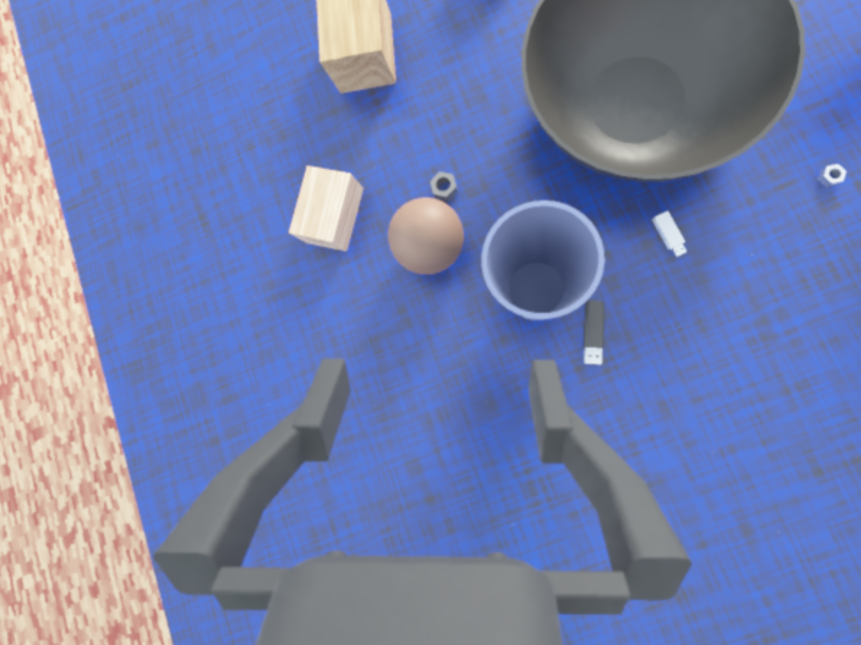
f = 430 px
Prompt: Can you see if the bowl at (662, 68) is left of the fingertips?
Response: no

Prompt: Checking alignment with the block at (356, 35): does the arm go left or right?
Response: left

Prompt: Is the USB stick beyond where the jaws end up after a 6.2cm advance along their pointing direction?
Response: yes

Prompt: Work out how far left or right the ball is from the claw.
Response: left by 1.8cm

